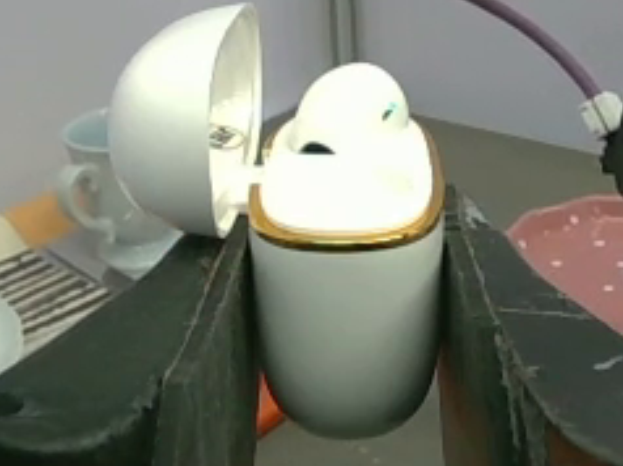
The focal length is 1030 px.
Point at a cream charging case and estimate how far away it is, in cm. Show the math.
Location: (344, 226)
Endpoints: (179, 21), (430, 380)
Size in the image = sqrt((430 - 179)^2 + (380 - 21)^2) = 438 px
Physical size ≈ 5.1 cm
Distance from the camera = focal length * physical size / size in the image = 1030 * 5.1 / 438 = 12.0 cm
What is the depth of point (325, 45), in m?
1.069
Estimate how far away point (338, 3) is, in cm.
105.5
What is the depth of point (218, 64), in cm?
12.7
